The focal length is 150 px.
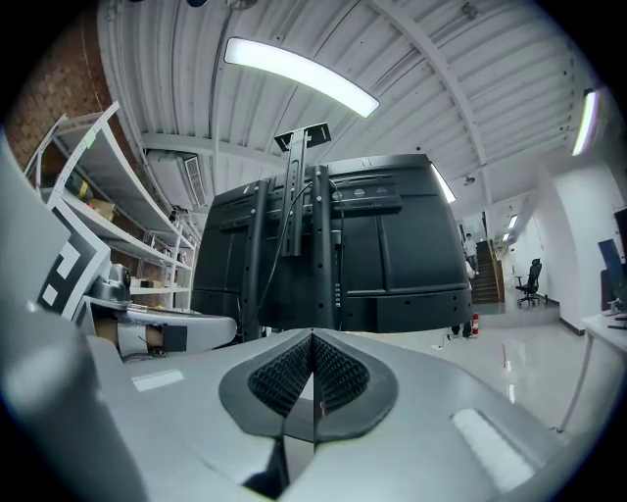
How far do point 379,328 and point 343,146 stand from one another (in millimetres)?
2050

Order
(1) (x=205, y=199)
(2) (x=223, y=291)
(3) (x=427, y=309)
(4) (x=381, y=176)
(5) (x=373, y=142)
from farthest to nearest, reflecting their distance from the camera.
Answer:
(1) (x=205, y=199) > (5) (x=373, y=142) > (2) (x=223, y=291) > (4) (x=381, y=176) > (3) (x=427, y=309)

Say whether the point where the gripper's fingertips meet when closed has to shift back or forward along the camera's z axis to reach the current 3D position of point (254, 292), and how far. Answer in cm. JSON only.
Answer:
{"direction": "forward", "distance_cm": 27.8}

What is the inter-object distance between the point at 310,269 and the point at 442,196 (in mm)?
546

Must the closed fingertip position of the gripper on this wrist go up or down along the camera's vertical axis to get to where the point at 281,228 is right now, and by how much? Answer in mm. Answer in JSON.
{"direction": "up", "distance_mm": 129}

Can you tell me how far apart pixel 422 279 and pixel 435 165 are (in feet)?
8.266

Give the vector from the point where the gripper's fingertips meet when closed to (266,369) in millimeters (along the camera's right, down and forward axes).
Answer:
(-16, 2, -49)

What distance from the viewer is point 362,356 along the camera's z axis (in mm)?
65

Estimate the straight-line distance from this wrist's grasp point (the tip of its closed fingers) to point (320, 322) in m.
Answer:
0.232

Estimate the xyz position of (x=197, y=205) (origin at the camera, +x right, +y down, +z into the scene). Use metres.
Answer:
(-2.227, -0.909, 2.314)

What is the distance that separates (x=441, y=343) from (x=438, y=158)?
2.984m

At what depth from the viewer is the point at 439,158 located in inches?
62.32

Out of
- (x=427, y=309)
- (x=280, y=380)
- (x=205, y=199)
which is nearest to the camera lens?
(x=280, y=380)

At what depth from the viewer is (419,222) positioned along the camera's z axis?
42.4 centimetres

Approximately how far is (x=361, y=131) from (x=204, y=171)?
2345 millimetres

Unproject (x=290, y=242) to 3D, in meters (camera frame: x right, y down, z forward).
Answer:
(-0.071, -0.031, 0.428)

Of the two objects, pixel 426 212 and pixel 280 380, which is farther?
pixel 426 212

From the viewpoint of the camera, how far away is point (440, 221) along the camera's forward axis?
405 millimetres

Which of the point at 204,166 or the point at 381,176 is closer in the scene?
the point at 381,176

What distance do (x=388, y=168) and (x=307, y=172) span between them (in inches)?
12.95

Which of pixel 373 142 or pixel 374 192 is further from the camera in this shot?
pixel 373 142

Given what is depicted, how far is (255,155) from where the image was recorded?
5.336ft

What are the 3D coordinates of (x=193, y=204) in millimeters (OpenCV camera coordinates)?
(-2317, -934, 2296)

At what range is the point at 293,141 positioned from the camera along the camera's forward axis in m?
0.543

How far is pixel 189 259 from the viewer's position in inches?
96.34

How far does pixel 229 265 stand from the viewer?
0.572 meters

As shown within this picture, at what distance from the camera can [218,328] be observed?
0.364 feet
